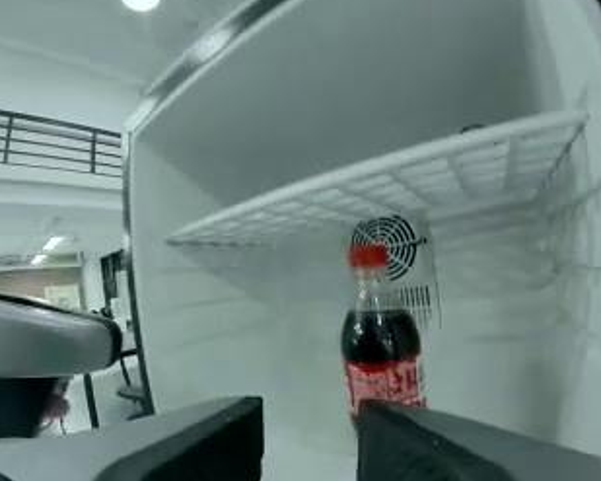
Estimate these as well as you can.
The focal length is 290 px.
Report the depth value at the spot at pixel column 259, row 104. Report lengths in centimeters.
Approximately 27 centimeters.
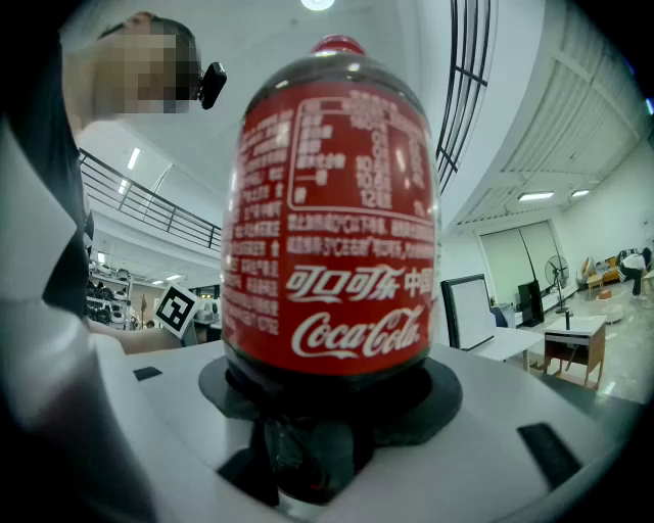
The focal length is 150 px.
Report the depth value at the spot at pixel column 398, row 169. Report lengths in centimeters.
Approximately 7 centimeters.
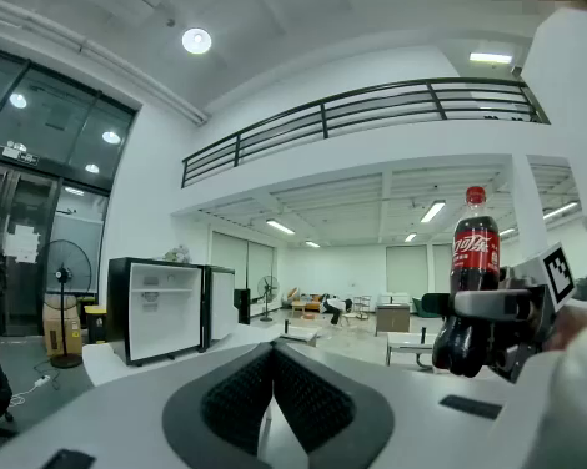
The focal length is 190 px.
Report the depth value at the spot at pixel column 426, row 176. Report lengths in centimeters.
Approximately 263 centimeters.
